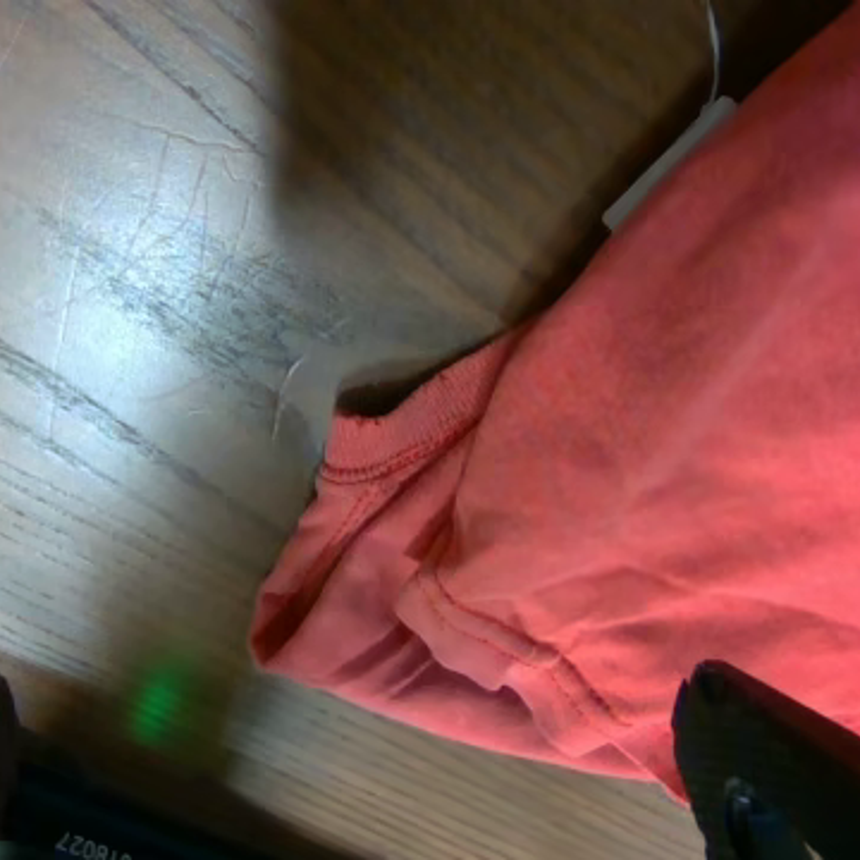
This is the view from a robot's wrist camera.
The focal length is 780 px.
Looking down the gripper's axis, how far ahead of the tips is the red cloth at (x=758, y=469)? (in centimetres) 7.5 cm
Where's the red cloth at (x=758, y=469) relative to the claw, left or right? Right
